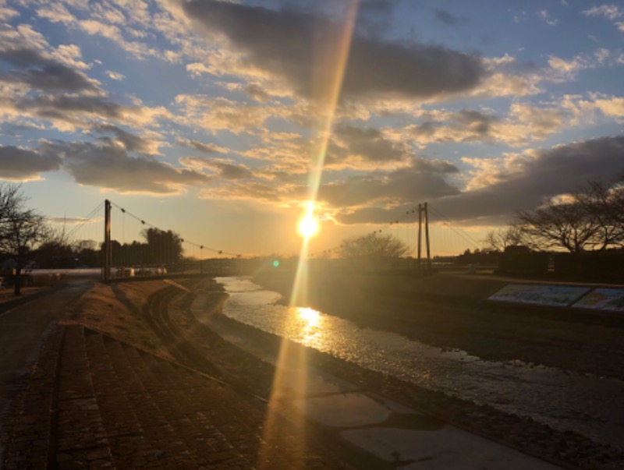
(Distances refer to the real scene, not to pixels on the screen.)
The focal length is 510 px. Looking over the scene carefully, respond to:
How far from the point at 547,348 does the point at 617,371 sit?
4.52 metres

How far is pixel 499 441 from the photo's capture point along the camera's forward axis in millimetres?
10195

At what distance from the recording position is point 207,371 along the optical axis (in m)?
16.3

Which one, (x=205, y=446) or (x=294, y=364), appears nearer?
(x=205, y=446)

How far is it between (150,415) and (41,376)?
2904 millimetres

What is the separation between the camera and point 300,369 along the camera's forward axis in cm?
1772

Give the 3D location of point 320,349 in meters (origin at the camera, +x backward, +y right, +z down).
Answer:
(-22.52, 0.36, 5.10)

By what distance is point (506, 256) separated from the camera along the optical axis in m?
49.9

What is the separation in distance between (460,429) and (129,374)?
25.3 ft

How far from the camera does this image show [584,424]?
11.9 meters

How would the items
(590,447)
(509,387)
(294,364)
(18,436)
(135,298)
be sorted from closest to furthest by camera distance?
(18,436), (590,447), (509,387), (294,364), (135,298)

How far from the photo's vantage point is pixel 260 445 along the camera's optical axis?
864cm

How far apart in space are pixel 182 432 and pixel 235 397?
3442mm

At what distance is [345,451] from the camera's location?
30.9 feet

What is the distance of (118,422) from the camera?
8.38m

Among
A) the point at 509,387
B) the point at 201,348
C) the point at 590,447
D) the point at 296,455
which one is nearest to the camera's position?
the point at 296,455

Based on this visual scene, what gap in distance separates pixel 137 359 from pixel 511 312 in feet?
81.1

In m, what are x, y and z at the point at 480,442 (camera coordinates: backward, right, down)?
(-10.18, 3.38, 4.17)

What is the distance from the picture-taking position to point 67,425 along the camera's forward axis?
25.8 ft

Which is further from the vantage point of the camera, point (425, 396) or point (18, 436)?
point (425, 396)

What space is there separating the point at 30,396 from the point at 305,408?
19.8 feet

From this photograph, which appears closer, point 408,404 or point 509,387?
point 408,404

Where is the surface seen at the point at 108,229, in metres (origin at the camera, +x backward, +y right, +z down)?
(-56.84, -22.90, -0.61)
